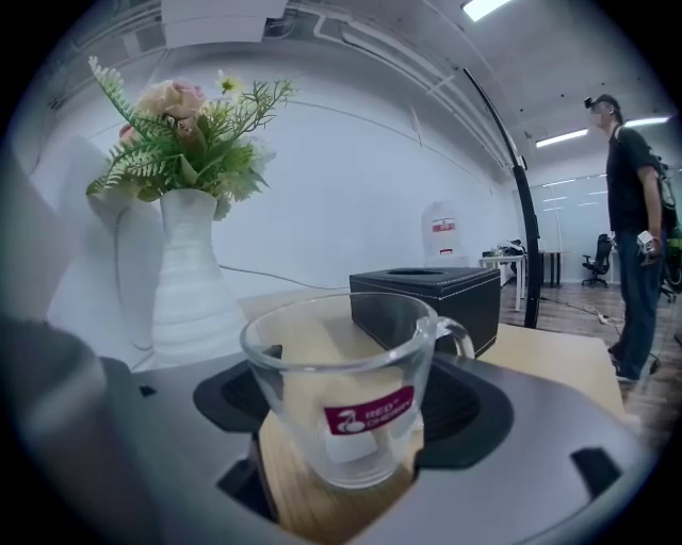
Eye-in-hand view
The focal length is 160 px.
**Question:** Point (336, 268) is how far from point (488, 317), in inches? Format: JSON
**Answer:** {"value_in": 35.2}

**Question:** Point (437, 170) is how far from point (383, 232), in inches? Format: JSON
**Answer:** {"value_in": 50.3}

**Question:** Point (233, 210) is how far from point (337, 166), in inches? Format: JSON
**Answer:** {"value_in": 28.9}

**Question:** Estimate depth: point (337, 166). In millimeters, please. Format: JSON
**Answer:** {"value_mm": 1011}

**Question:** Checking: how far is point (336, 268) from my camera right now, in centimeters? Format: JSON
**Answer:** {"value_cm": 100.6}

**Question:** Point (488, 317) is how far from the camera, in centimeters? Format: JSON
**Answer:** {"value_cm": 14.2}

